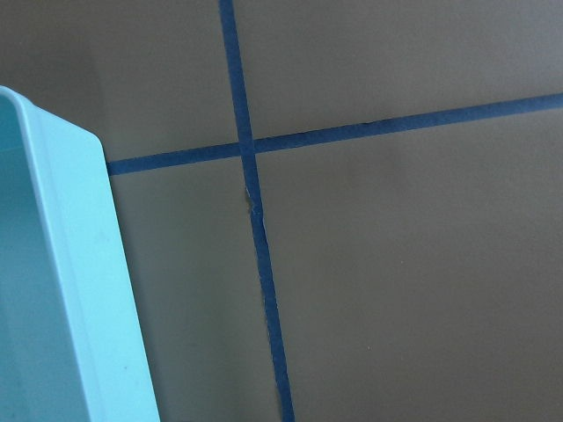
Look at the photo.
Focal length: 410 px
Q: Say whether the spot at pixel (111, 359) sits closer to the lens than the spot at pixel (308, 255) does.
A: Yes
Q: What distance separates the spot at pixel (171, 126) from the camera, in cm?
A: About 29.6 cm
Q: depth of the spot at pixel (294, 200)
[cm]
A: About 29.9 cm
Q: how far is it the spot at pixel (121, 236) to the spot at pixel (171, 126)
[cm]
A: About 9.0 cm
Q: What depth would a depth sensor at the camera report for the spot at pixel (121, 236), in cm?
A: About 30.0 cm
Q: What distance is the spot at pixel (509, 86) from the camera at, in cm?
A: About 29.4 cm
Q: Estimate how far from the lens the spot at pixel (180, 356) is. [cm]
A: About 30.6 cm
